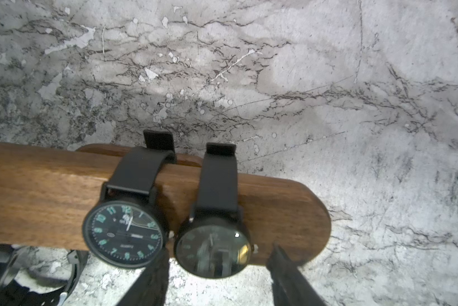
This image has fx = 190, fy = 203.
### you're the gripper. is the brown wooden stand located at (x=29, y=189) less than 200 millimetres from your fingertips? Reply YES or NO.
YES

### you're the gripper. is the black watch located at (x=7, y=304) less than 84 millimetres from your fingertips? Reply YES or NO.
NO

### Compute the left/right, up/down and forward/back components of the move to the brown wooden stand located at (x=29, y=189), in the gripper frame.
left by 96 millimetres; up by 31 millimetres; forward by 12 millimetres

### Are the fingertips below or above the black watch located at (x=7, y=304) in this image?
above

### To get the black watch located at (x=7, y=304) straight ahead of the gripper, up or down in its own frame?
down

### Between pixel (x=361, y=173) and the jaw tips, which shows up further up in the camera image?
pixel (x=361, y=173)

